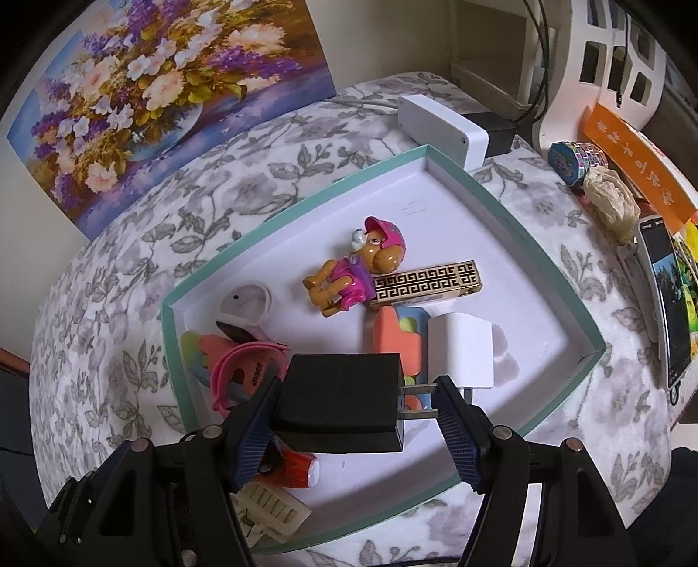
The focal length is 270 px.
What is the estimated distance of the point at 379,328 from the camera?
0.546 ft

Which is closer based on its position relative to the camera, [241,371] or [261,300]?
[241,371]

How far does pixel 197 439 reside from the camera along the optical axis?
0.066 m

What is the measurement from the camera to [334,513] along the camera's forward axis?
146 mm

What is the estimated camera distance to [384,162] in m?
0.211

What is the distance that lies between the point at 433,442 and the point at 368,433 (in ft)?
0.292

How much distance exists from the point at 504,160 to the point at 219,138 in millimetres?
413

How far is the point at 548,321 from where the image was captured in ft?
0.539

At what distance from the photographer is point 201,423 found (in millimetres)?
177

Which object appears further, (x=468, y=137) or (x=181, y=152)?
(x=181, y=152)

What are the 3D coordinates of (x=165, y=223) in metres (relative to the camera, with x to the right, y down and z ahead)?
(-0.260, -0.116, 0.290)

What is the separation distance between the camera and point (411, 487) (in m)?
0.145

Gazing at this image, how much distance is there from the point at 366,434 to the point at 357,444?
0.011m

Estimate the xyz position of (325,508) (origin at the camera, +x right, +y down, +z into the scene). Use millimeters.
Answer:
(-20, 141, 149)

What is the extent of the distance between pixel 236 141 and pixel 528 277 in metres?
0.424

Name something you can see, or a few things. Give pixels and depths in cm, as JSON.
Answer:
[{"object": "teal-rimmed box", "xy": [480, 218], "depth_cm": 20.3}]

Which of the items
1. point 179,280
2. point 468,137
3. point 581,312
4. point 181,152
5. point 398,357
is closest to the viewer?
point 398,357

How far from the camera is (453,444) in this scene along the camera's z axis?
86 mm
